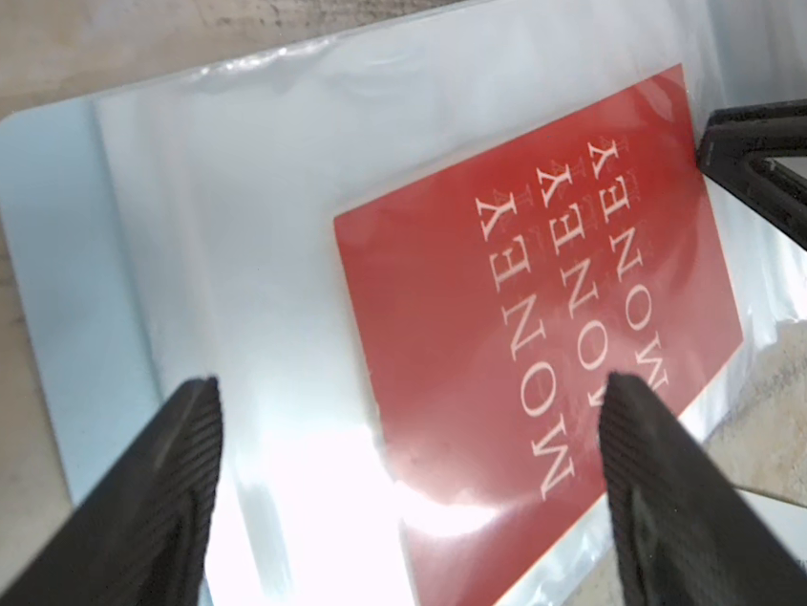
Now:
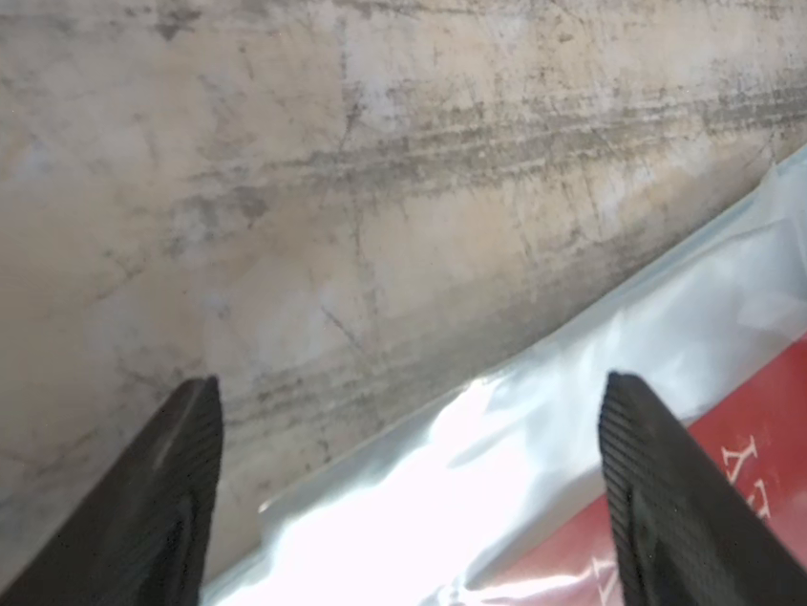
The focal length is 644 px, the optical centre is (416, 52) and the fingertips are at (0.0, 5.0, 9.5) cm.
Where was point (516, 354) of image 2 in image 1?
[437, 7]
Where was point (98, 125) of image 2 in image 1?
out of view
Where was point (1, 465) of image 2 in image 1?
out of view
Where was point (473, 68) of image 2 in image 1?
out of view
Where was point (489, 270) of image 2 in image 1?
out of view
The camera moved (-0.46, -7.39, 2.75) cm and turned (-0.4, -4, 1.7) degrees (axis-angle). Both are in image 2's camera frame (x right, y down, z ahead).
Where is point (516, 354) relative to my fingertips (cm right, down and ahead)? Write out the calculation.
Match in image 1: (437, 7)
Lens distortion: small
Without the rotation = (437, 7) rotated by (0.4, 4, -1.7) degrees = (481, 1)
Parallax in y = 1 − 354 = -353 px
Pixels from centre = 1 − 52 = -51 px
Depth = (focal length × move down − pixels from centre × move ahead) ÷ parallax = (644 × (-7.39) − (-51) × 2.75) ÷ (-353) = (-4759.16 − (-140.25)) ÷ (-353) = -4618.91 ÷ (-353) = 13.1 cm
Right of the camera ≈ 2.0 cm
Down from the camera ≈ 5.7 cm
From the fingertips = (right, down, depth) − fingertips = (2.0, 5.7, 13.1) − (0.0, 5.0, 9.5) = (2.0, 0.7, 3.6) cm
If I closed now, would that point be between the fingertips? no
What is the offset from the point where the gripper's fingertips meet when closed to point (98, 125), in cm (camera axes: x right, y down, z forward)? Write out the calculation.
Match in image 1: out of view, so can't triangulate
Depth by eye ≈ 10.0 cm
Right of the camera = (x − centre x) × depth ÷ focal length = (98 − 416) × 10.0 ÷ 644 = -4.9 cm
Down from the camera = (y − centre y) × depth ÷ focal length = (125 − 52) × 10.0 ÷ 644 = 1.1 cm
From the fingertips = (right, down, depth) − fingertips = (-4.9, 1.1, 10.0) − (0.0, 5.0, 9.5) = (-4.9, -3.9, 0.5) cm
If I closed now, would that point be between the fingertips? no
